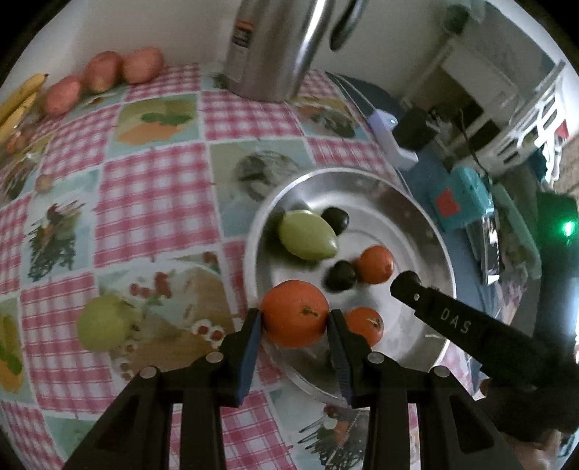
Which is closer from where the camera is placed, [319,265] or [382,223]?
[319,265]

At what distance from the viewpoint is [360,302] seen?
205 mm

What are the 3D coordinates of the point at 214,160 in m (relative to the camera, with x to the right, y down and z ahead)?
(-0.079, -0.080, 0.222)

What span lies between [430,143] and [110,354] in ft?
2.15

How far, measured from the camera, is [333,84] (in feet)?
1.26

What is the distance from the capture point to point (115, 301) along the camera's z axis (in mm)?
119

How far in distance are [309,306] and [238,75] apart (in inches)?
12.35

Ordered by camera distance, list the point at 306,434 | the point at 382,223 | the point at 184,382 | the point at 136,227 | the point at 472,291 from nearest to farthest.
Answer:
1. the point at 184,382
2. the point at 306,434
3. the point at 136,227
4. the point at 382,223
5. the point at 472,291

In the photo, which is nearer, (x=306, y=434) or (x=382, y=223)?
(x=306, y=434)

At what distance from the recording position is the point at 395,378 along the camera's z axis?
5.7 centimetres

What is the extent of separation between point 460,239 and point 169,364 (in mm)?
443

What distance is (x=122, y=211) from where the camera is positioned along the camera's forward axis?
170mm

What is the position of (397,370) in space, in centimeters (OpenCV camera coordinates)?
(3.7, 4.6, 6.1)

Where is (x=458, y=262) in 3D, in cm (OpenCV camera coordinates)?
(27.1, 3.7, 28.5)

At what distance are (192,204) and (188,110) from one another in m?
0.15

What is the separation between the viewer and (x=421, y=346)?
19.0cm

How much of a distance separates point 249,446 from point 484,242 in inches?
17.58

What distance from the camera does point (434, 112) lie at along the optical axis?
9.56 inches

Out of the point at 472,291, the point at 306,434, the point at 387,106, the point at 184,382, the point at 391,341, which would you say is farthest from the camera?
the point at 387,106

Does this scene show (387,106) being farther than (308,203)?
Yes

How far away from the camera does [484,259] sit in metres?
0.29

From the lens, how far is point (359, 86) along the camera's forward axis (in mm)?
432

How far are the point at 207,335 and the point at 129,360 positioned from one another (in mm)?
74
